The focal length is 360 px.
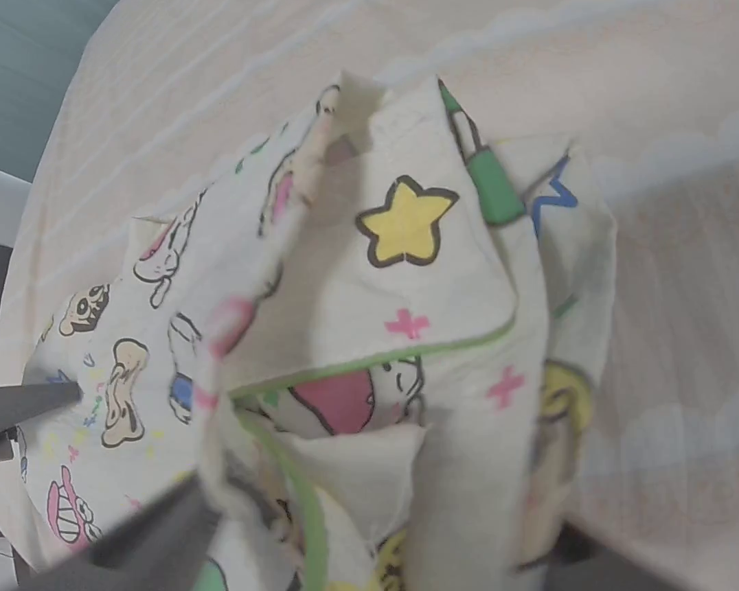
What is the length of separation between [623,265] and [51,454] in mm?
261

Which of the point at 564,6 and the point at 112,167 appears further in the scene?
the point at 112,167

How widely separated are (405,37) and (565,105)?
8.7 cm

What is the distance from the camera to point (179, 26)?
1.052 feet

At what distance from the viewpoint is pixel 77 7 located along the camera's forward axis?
84.3 cm

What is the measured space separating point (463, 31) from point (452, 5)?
0.023 meters

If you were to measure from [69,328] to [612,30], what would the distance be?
298 millimetres

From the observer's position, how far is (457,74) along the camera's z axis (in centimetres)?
13.1

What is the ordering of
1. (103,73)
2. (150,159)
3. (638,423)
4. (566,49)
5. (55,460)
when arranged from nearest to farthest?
(638,423), (566,49), (55,460), (150,159), (103,73)

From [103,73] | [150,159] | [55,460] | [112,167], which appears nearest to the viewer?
[55,460]

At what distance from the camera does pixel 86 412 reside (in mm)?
144

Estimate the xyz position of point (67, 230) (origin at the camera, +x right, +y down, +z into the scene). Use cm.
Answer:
(-35.9, -7.4, 33.1)

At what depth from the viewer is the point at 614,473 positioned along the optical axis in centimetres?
8.3

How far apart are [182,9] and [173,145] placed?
290 mm

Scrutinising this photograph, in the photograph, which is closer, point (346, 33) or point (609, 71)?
point (609, 71)

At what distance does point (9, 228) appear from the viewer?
1.391m

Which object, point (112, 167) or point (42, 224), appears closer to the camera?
point (112, 167)

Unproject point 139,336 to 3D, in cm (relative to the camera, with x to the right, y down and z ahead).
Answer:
(-9.4, 1.8, 12.8)

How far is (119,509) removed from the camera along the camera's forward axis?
0.113 metres

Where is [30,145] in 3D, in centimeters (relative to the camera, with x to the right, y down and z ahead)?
(-187.4, -82.2, 134.0)

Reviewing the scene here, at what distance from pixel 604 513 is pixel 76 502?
213 mm

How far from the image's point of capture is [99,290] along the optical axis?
0.159 metres

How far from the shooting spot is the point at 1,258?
1.339 meters
